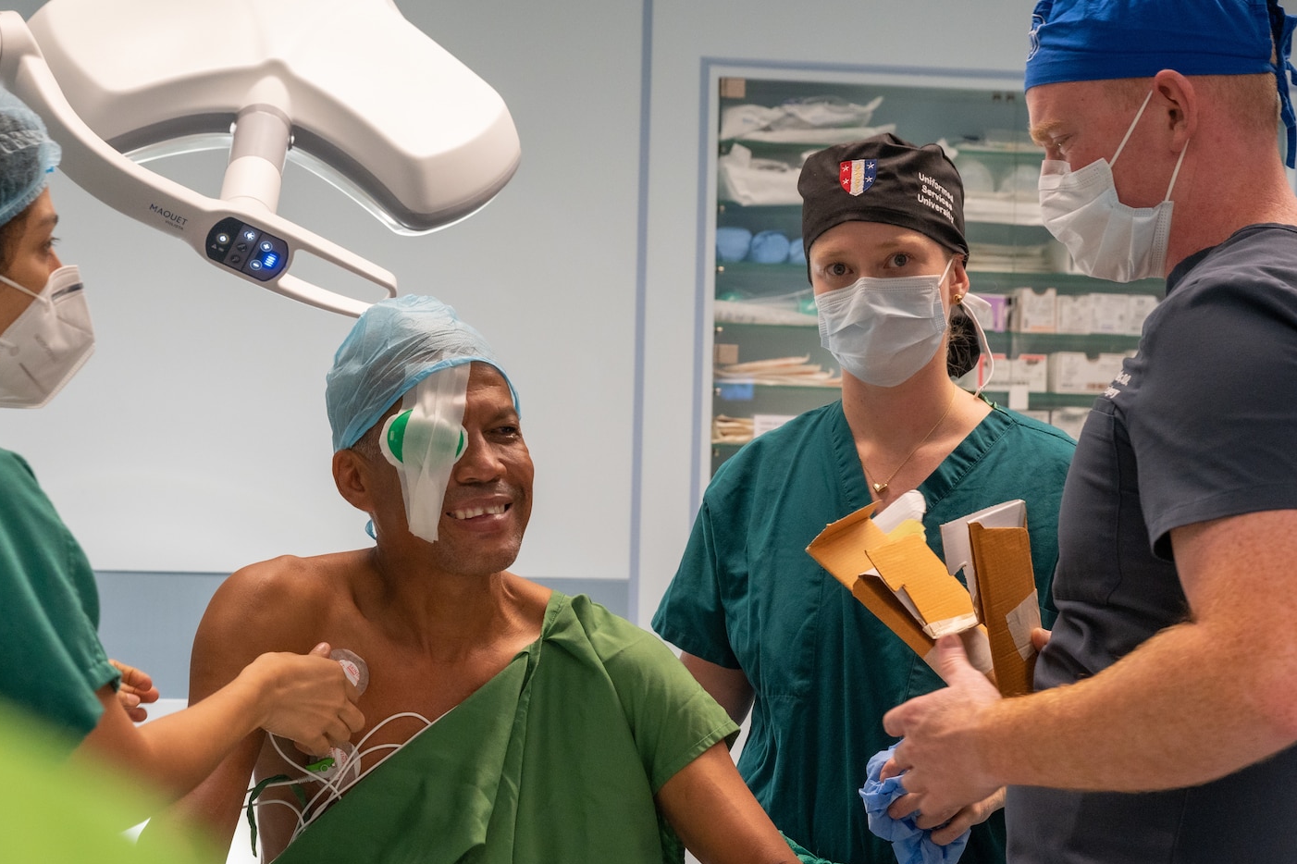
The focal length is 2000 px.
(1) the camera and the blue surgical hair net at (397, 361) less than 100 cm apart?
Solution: No.
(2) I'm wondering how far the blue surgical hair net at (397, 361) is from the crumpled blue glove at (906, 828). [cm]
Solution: Approximately 66.5 cm.
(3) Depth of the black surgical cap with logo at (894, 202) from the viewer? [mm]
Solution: Approximately 2118 mm.
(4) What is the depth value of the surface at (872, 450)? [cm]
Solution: Approximately 216.4 cm.
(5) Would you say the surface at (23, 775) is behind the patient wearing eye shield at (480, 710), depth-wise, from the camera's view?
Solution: No.
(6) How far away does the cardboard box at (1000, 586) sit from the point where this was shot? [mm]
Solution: Approximately 1701 mm.
